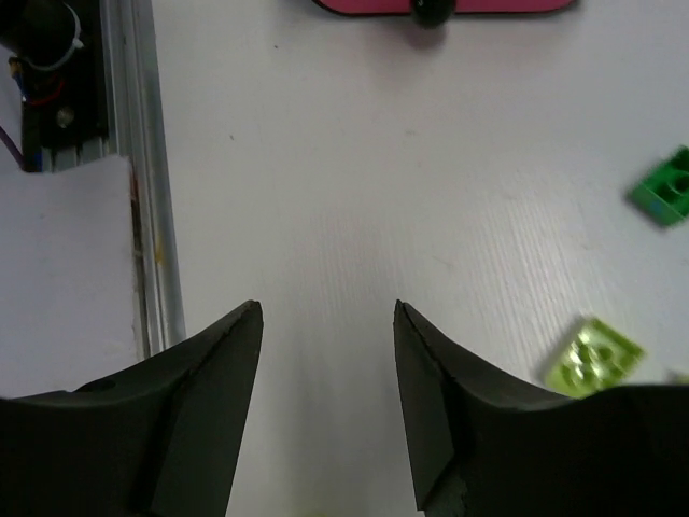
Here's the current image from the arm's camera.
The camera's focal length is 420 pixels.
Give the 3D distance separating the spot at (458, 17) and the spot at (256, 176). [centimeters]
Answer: My estimate is 18.6 cm.
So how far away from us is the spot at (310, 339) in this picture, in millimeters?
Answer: About 298 mm.
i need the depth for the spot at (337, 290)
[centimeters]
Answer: 29.7 cm or so.
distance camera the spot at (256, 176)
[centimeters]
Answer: Its depth is about 32.8 cm.
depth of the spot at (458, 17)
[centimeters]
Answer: It's about 29.6 cm away.
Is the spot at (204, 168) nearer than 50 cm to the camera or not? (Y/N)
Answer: Y.
